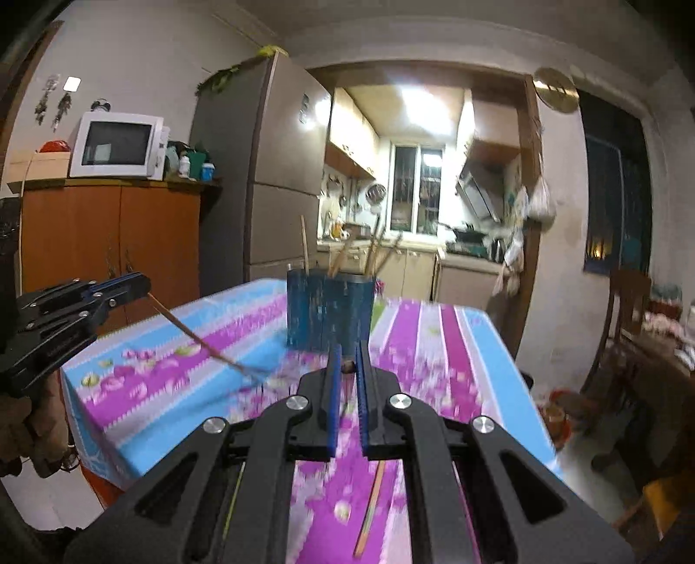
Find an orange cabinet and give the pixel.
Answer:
(108,234)

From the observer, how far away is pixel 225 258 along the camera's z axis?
111.7 cm

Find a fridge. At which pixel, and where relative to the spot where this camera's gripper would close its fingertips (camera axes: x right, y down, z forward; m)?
[278,173], offset (-0.324, -0.555, 0.979)

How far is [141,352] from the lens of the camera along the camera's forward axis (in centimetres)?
35.5

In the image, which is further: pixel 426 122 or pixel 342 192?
pixel 342 192

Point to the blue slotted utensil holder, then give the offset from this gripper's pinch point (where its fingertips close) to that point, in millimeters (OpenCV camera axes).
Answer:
[329,313], offset (-32, 5, 295)

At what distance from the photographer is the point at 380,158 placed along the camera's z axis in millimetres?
3490

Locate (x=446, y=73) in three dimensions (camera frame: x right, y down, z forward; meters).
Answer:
(0.643, -1.411, 1.247)

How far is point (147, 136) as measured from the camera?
63.8 cm

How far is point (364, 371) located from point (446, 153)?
3955 millimetres

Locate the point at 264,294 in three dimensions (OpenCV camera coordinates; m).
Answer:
(-0.250, 0.023, 0.760)

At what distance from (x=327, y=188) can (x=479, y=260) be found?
1.905 metres

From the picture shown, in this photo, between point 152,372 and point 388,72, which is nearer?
point 152,372

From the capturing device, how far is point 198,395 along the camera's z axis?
0.953 ft

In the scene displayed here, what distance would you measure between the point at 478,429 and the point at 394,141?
405.5cm

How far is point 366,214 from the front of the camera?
3696 mm

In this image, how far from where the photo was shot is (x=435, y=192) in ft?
11.543

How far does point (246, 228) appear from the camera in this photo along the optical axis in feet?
3.426

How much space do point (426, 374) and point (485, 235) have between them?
215.1 centimetres
